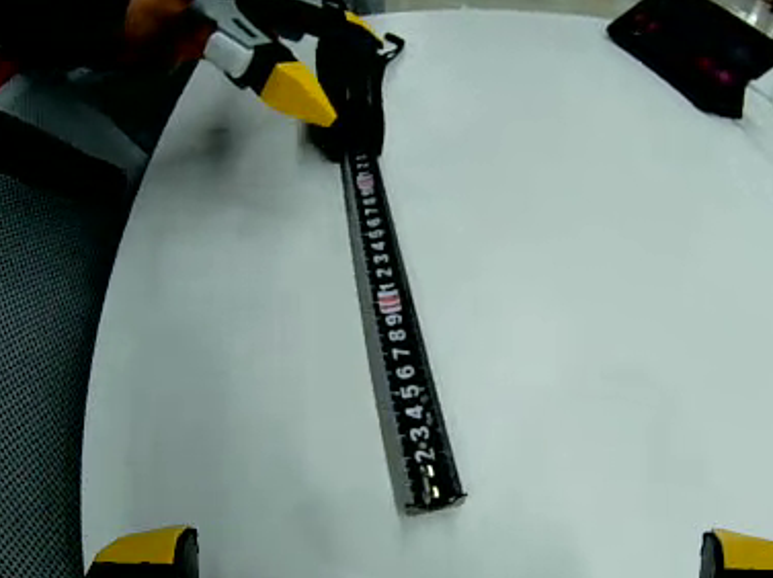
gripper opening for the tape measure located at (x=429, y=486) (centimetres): 2.4
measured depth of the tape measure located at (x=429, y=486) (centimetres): 16.5
